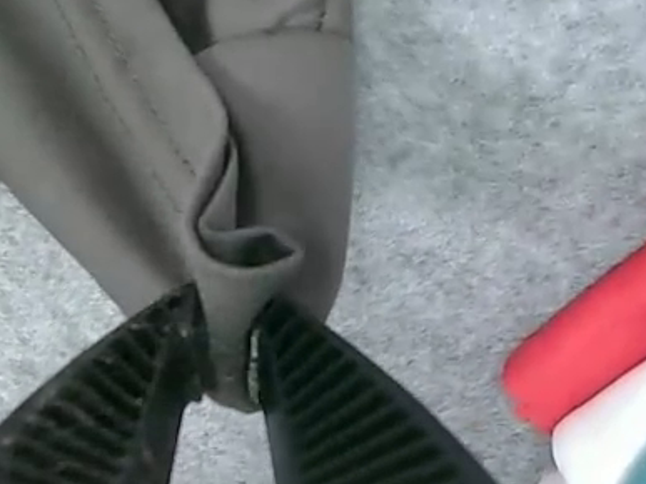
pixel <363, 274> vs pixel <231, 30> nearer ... pixel <231, 30>
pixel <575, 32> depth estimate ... 17 centimeters
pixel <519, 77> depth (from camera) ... 17 centimeters
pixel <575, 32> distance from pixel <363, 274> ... 8 centimeters
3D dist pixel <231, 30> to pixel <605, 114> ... 9 centimeters
